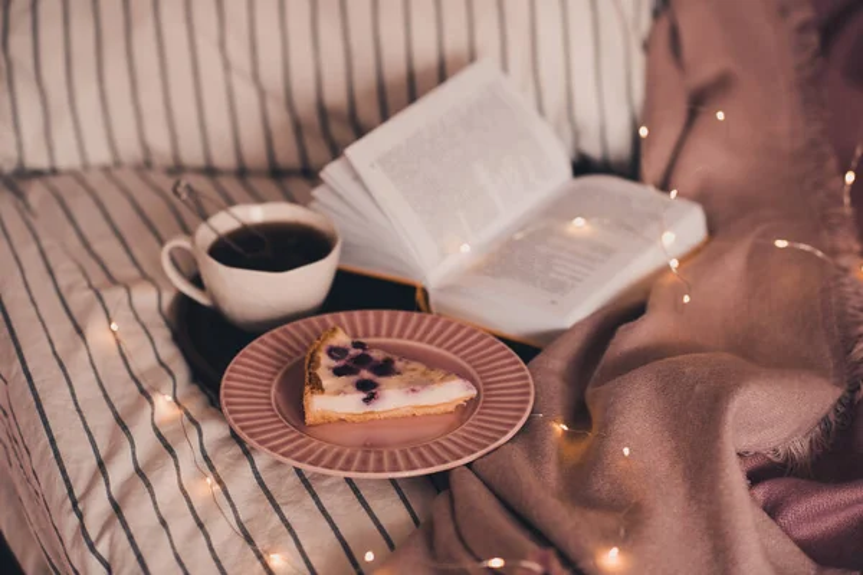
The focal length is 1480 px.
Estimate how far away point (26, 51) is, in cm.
116.3
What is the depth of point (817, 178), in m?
1.133
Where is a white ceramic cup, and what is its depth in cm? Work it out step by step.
Location: (253, 285)
Opposite edges: (163, 266), (334, 270)
Size in the image = √((334 - 163)² + (270 - 266)²) = 171 px
Actual size ≈ 11.4 cm
Distance = focal length × actual size / size in the image = 1480 × 11.4 / 171 = 98.7 cm
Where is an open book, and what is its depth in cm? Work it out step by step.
Location: (496, 212)
Opposite edges: (327, 166), (683, 255)
Size in the image = √((683 - 327)² + (255 - 166)²) = 367 px
Actual size ≈ 26.5 cm
Distance = focal length × actual size / size in the image = 1480 × 26.5 / 367 = 106.9 cm
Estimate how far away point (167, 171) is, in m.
1.217
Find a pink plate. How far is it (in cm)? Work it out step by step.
Location: (389, 440)
Opposite edges: (222, 400), (532, 394)
Size in the image = √((532 - 222)² + (400 - 394)²) = 310 px
Actual size ≈ 19.3 cm
Distance = focal length × actual size / size in the image = 1480 × 19.3 / 310 = 92.1 cm
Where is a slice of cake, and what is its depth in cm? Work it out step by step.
Location: (373, 383)
Opposite edges: (305, 375), (473, 396)
Size in the image = √((473 - 305)² + (396 - 375)²) = 169 px
Actual size ≈ 10.5 cm
Distance = focal length × actual size / size in the image = 1480 × 10.5 / 169 = 92.0 cm
